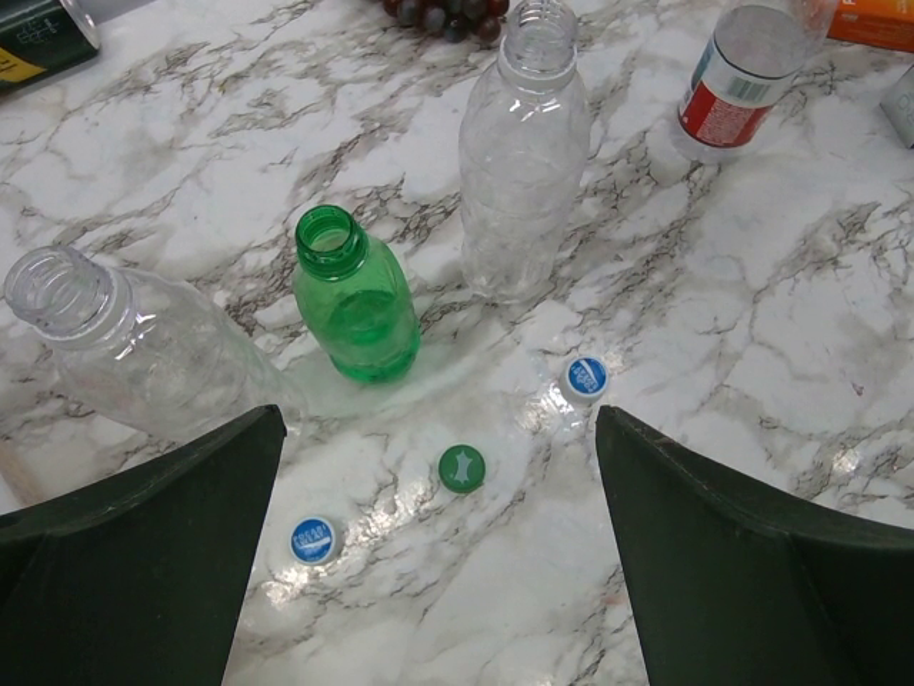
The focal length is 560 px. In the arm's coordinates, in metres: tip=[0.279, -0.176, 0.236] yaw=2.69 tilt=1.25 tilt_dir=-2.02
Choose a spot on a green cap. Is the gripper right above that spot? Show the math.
Green cap: pixel (461, 468)
Going straight down, the gripper lands at: (454, 506)
Gap right in the image: about 0.005 m
Gap up in the image: about 0.021 m
Image right, in the arm's axes = (cos(yaw), sin(yaw)) = (cos(2.69), sin(2.69)) = (-0.900, 0.436)
Image up, in the arm's axes = (-sin(yaw), cos(yaw)) = (-0.436, -0.900)
Move = gap right * image right + gap up * image up = 0.005 * (-0.900, 0.436) + 0.021 * (-0.436, -0.900) = (-0.014, -0.017) m
Goal = tip + move = (0.279, -0.176) + (-0.014, -0.017) = (0.265, -0.193) m
Length of the move = sqrt((-0.014)^2 + (-0.017)^2) = 0.022 m
Lined up (within 0.02 m)? 0.022 >= 0.02, so no
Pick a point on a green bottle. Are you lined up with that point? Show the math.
Green bottle: pixel (353, 299)
Going straight down, the gripper lands at: (454, 506)
Gap right in the image: about -0.044 m
Gap up in the image: about 0.082 m
Image right, in the arm's axes = (cos(yaw), sin(yaw)) = (cos(2.69), sin(2.69)) = (-0.900, 0.436)
Image up, in the arm's axes = (-sin(yaw), cos(yaw)) = (-0.436, -0.900)
Move = gap right * image right + gap up * image up = -0.044 * (-0.900, 0.436) + 0.082 * (-0.436, -0.900) = (0.004, -0.093) m
Goal = tip + move = (0.279, -0.176) + (0.004, -0.093) = (0.283, -0.269) m
Length of the move = sqrt(0.004^2 + (-0.093)^2) = 0.093 m
Lined up (within 0.02 m)? 0.093 >= 0.02, so no
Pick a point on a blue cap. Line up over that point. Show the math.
Blue cap: pixel (316, 542)
Going straight down, the gripper lands at: (454, 506)
Gap right in the image: about -0.082 m
Gap up in the image: about -0.022 m
Image right, in the arm's axes = (cos(yaw), sin(yaw)) = (cos(2.69), sin(2.69)) = (-0.900, 0.436)
Image up, in the arm's axes = (-sin(yaw), cos(yaw)) = (-0.436, -0.900)
Move = gap right * image right + gap up * image up = -0.082 * (-0.900, 0.436) + (-0.022) * (-0.436, -0.900) = (0.083, -0.016) m
Goal = tip + move = (0.279, -0.176) + (0.083, -0.016) = (0.362, -0.192) m
Length of the move = sqrt(0.083^2 + (-0.016)^2) = 0.085 m
Lined up already (within 0.02 m)? 0.085 >= 0.02, so no
